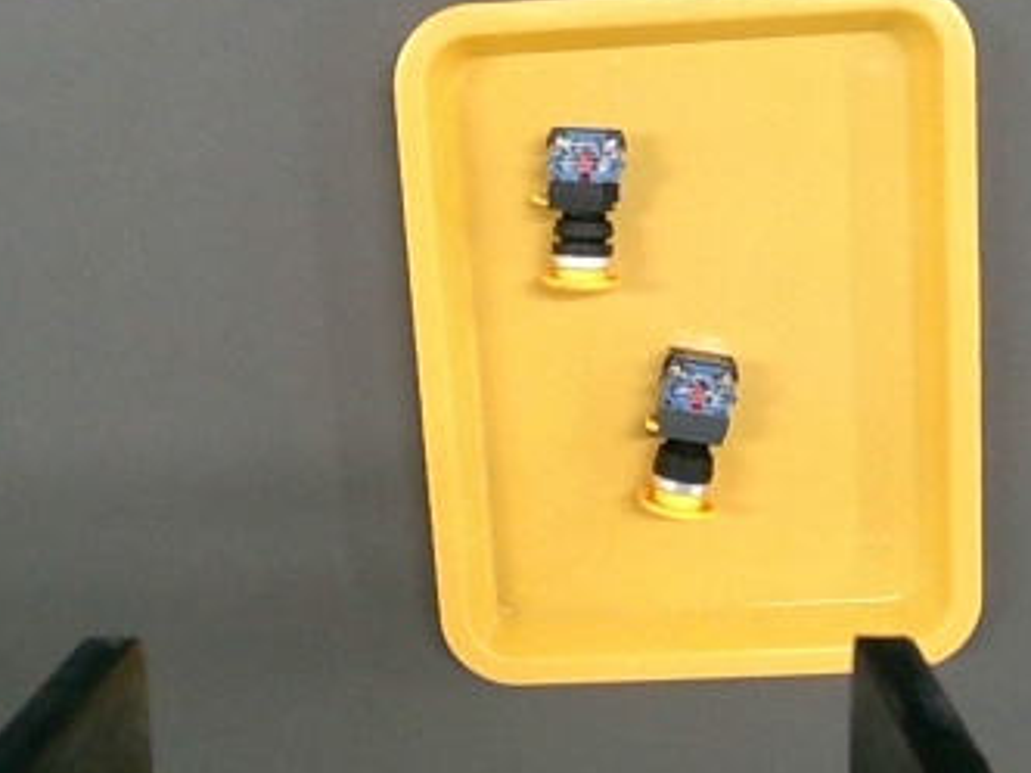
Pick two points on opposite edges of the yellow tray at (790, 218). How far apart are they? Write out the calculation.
True size ≈ 26.3 cm
Edge pixels: (420, 352), (975, 317)
Size in the image = √((975 − 420)² + (352 − 317)²) = 556 px
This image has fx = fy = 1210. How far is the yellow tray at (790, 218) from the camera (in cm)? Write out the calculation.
Distance from the camera = focal length × true size / size in the image = 1210 × 26.3 / 556 = 57.2 cm
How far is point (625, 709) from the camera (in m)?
0.632
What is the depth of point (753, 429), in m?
0.601
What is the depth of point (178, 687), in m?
0.645
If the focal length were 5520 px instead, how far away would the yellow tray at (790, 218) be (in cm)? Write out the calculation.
Distance from the camera = focal length × true size / size in the image = 5520 × 26.3 / 556 = 261.1 cm
